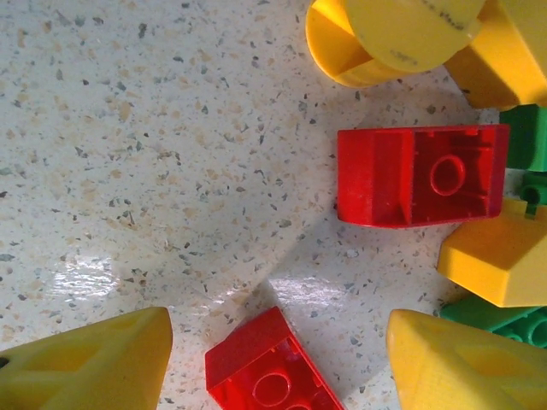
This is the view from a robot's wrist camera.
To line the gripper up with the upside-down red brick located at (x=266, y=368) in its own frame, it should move 0.4 cm left and 2.9 cm down.
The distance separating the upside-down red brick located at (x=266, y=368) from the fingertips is 3.1 cm.
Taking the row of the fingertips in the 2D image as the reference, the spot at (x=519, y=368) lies below it.
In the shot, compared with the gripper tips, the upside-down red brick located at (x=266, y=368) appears lower.
